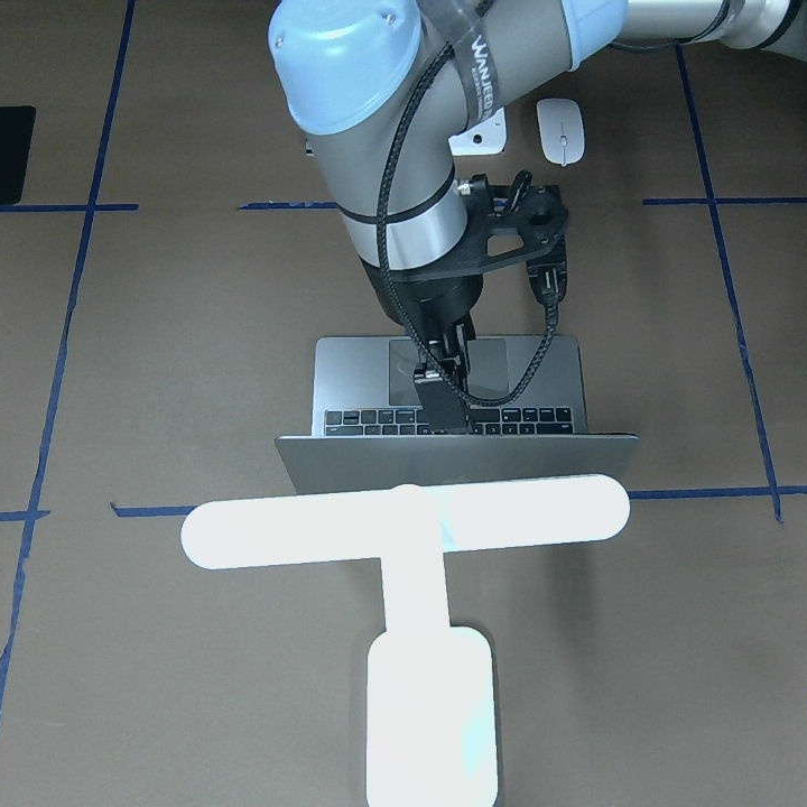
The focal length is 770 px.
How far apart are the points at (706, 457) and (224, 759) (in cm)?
58.9
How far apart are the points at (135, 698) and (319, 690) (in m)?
0.178
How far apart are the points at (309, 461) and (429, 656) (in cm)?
26.6
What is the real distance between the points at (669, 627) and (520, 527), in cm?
38.9
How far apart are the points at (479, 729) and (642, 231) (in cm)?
63.3
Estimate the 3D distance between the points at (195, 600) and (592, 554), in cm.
41.2
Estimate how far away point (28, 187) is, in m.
0.985
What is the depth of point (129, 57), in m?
1.077
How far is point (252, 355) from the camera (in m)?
0.899
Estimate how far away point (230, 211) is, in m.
0.979
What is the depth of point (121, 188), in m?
0.986
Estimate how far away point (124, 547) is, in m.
0.806
